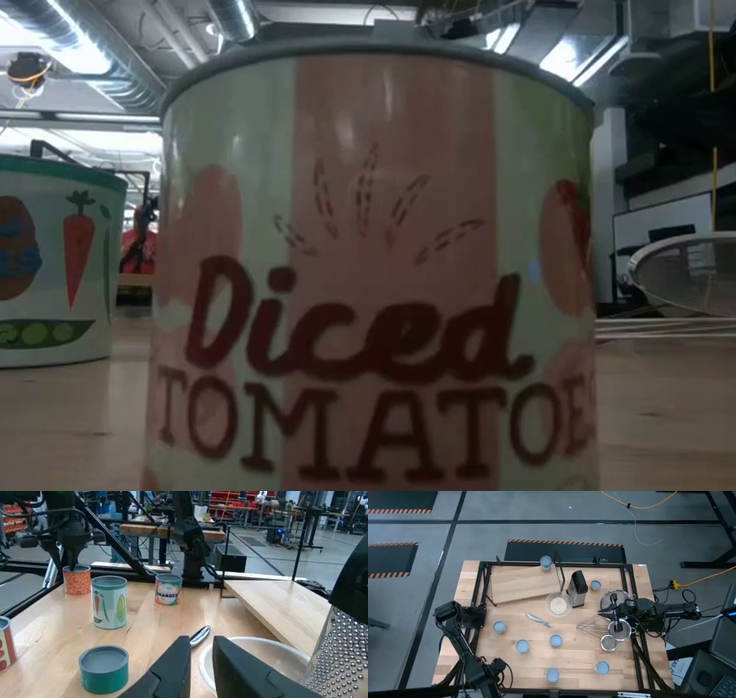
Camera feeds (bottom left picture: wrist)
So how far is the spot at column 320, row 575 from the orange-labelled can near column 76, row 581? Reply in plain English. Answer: They're about 2866 mm apart.
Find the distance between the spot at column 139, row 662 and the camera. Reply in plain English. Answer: Approximately 396 mm.
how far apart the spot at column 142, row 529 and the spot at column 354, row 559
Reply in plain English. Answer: Looks like 1791 mm.
